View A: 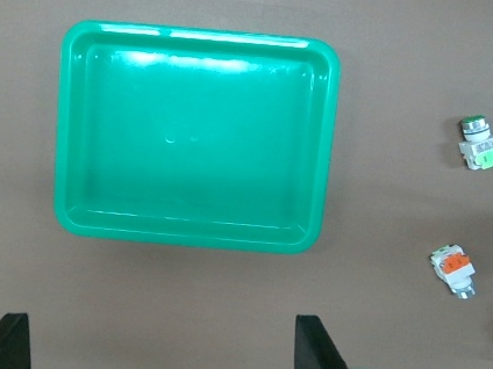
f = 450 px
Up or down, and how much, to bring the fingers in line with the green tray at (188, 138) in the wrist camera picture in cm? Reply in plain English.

Looks like 4.7 centimetres up.

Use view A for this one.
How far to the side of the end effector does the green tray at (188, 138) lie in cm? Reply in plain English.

Best guess: 0.6 centimetres to the right.

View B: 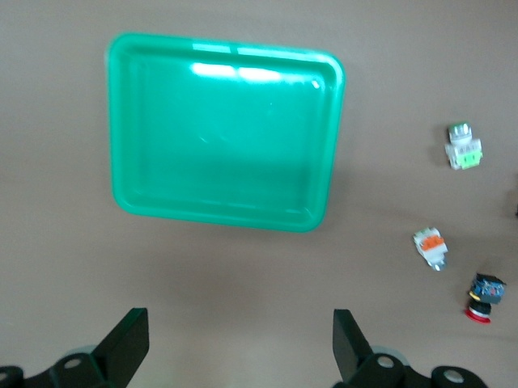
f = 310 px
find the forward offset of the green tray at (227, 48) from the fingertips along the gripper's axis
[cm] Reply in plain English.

The green tray at (227, 48): 28.0 centimetres.

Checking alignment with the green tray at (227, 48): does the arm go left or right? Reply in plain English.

Left.

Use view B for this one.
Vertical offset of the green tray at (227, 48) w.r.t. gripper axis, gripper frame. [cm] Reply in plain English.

Go 24.0 centimetres up.

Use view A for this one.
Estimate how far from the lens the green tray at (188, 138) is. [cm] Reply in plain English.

The green tray at (188, 138) sits about 57.2 centimetres away.

